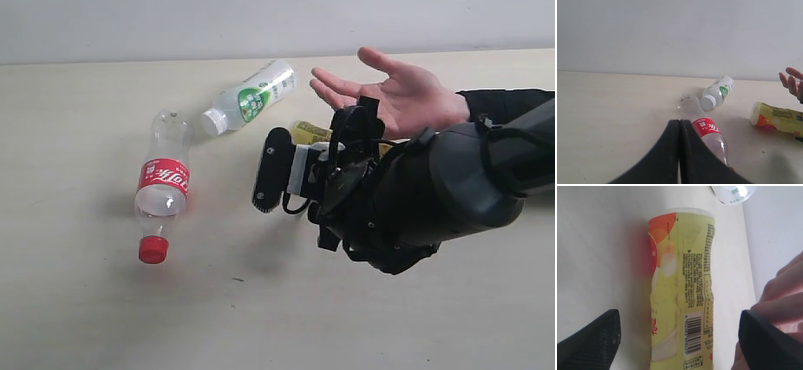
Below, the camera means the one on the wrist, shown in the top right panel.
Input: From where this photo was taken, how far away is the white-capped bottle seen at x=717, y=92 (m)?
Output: 0.533 meters
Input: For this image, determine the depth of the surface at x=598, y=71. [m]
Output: 0.676 meters
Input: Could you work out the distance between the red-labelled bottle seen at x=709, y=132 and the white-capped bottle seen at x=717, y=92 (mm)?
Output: 191 millimeters
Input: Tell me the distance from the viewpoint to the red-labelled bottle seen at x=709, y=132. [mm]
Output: 362 millimeters
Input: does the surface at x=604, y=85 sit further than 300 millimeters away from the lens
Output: yep
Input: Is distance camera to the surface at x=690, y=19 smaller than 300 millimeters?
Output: nope
